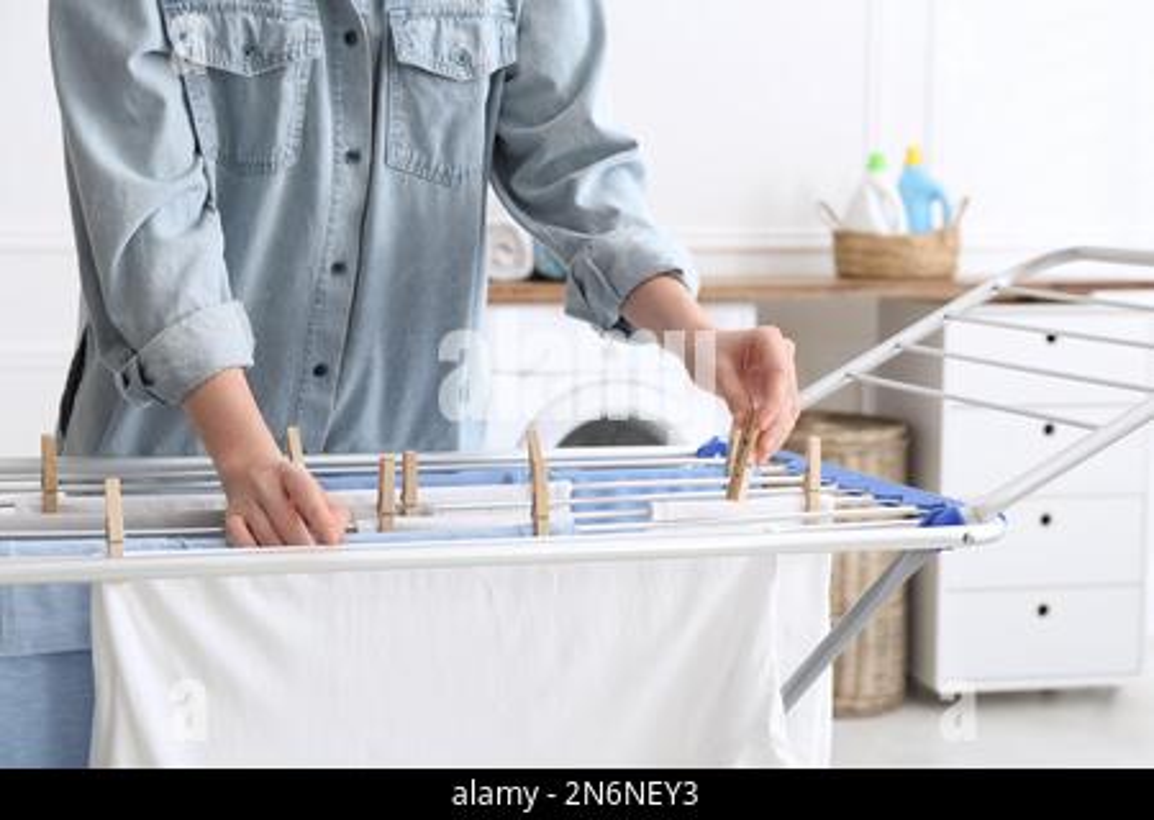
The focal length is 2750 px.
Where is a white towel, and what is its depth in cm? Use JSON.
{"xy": [468, 667], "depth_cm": 206.6}
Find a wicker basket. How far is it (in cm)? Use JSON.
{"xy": [860, 570], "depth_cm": 431.1}
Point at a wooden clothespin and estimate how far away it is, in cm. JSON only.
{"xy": [537, 483], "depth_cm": 207.5}
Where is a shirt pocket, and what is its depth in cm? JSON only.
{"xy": [444, 88], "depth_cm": 245.0}
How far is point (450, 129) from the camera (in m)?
2.462
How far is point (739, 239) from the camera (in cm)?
472.8
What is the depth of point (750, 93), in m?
4.706
